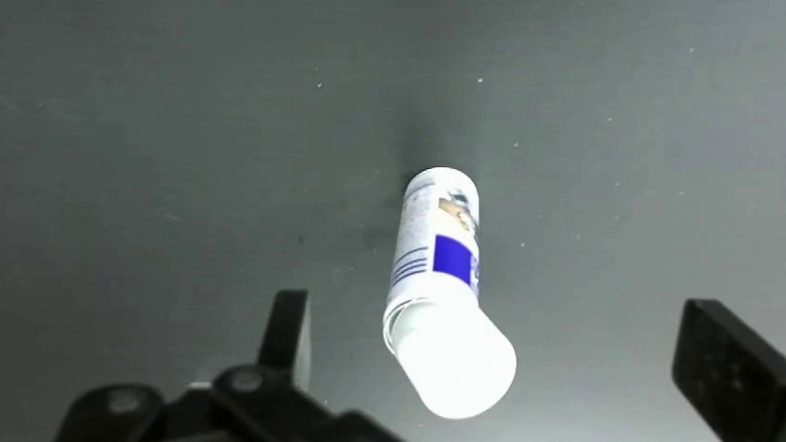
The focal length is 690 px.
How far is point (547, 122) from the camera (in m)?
0.521
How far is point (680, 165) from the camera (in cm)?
52.7
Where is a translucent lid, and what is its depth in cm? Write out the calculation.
Location: (453, 349)
Edges: (424, 302), (488, 408)
Span in pixels = √((488 - 424)² + (408 - 302)²) = 124 px
True span ≈ 7.2 cm
Distance = focal length · true span / span in pixels = 690 · 7.2 / 124 = 40.1 cm
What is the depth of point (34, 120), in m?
0.579
